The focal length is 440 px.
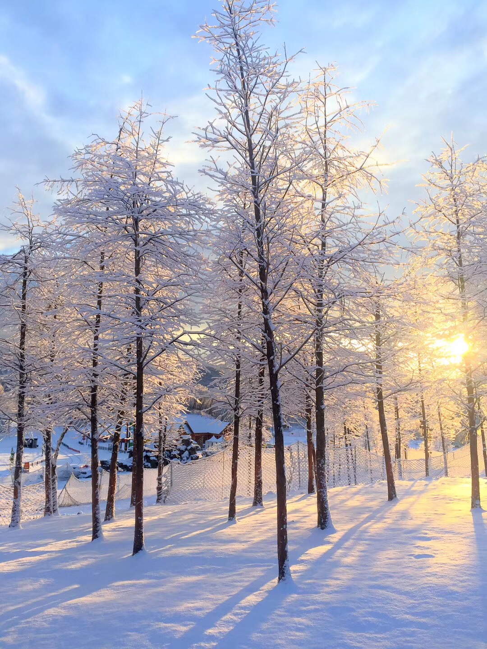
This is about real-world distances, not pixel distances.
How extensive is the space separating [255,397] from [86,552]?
644cm

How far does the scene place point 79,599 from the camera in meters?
6.73

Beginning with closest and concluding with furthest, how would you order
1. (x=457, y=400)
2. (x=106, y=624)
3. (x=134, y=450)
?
(x=106, y=624), (x=134, y=450), (x=457, y=400)

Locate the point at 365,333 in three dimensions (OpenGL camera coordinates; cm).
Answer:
(306, -23, -1097)

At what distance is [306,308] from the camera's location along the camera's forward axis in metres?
11.3

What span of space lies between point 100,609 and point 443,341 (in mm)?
11522

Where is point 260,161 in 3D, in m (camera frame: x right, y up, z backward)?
(0.34, 3.17, -8.48)

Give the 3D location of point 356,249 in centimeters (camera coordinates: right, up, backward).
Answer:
(257, 171, -995)

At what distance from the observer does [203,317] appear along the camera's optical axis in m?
10.6

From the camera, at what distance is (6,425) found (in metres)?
17.2

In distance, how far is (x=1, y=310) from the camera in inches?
628

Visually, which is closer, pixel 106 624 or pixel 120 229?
pixel 106 624

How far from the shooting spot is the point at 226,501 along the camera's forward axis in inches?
726

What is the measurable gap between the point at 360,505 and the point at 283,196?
34.8 feet

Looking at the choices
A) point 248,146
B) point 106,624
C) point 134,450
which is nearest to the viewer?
point 106,624

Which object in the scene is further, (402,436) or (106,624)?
(402,436)

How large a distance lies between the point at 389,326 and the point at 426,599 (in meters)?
10.5

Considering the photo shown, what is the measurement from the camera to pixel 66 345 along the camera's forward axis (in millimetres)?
11867

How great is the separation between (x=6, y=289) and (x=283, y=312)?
11692 millimetres

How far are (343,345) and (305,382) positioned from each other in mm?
1601

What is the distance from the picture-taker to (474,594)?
5844 millimetres

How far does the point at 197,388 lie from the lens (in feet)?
46.3

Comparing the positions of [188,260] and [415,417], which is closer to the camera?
[188,260]
